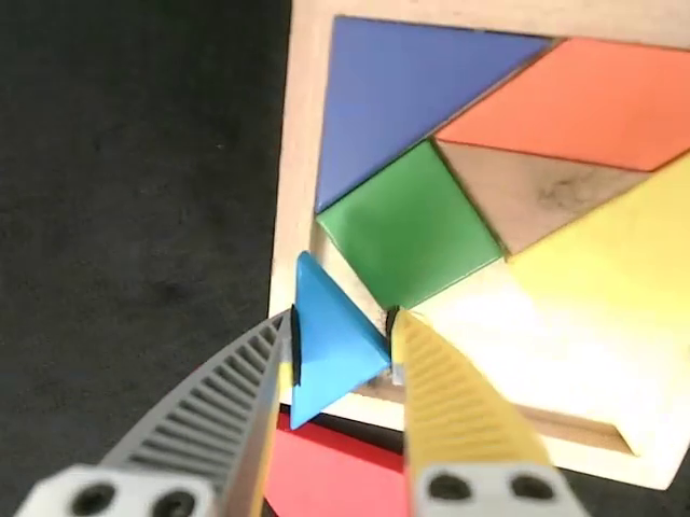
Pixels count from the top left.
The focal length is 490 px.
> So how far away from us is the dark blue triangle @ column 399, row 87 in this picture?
approx. 11.9 cm
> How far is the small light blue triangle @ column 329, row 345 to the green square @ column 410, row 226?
approx. 3.7 cm
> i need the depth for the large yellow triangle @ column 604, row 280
approx. 12.3 cm
